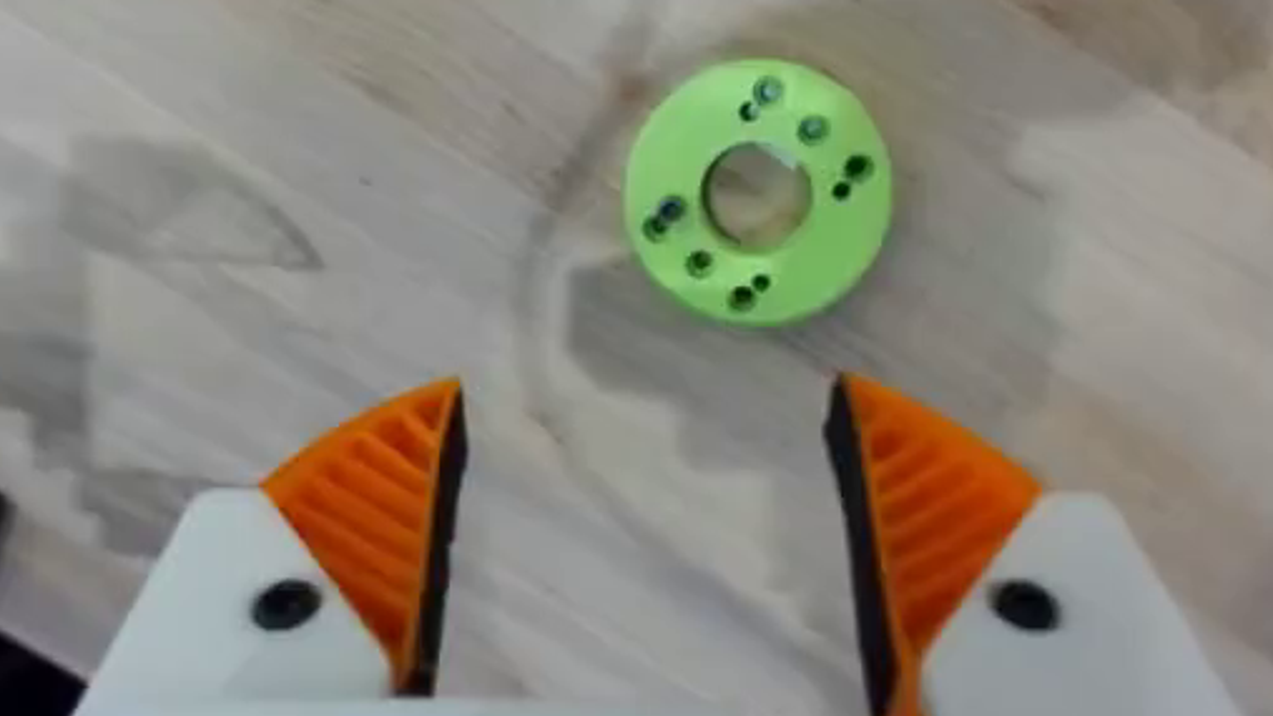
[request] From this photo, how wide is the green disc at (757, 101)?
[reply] about 8.7 cm
